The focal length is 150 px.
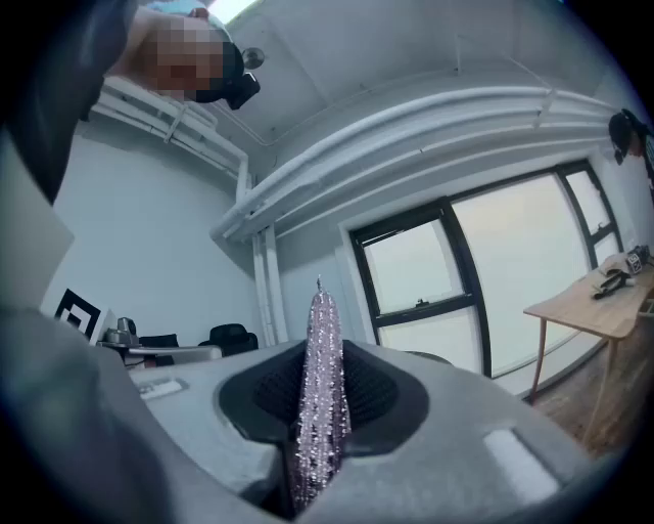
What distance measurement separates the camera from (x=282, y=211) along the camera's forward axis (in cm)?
119.2

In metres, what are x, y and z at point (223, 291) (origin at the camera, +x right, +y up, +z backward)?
(-0.966, -0.272, -1.240)

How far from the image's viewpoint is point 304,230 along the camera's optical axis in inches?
56.52

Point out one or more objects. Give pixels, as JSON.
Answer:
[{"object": "glittery purple scrubber", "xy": [319, 400]}]

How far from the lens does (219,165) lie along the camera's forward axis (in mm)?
1251

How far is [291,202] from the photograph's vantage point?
3.696 feet

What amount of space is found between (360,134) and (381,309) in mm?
1371

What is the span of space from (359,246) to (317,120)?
61.73 inches

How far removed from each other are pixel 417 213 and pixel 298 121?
1723 millimetres

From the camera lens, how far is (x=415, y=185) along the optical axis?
3.334 ft

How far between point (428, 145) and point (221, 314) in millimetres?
2066

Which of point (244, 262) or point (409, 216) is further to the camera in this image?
point (244, 262)

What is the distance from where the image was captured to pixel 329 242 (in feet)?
4.240

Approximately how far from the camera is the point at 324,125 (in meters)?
1.388

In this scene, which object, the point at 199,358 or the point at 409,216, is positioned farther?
the point at 409,216

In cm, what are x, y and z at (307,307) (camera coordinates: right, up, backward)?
(-18.9, -40.6, -131.5)

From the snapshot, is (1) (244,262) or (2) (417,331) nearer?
(2) (417,331)

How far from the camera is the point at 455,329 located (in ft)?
3.354
